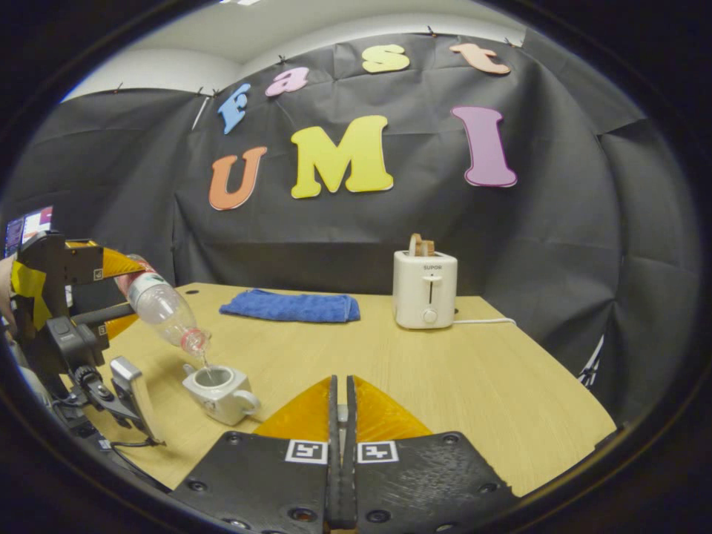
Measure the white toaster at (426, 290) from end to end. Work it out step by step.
Physical size ≈ 12.5 cm
Endpoints: (393, 289), (456, 291)
Size in pixels = √((456 - 393)² + (291 - 289)²) = 63 px
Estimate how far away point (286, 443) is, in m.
0.064
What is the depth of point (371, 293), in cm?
72.8
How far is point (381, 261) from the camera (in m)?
0.688
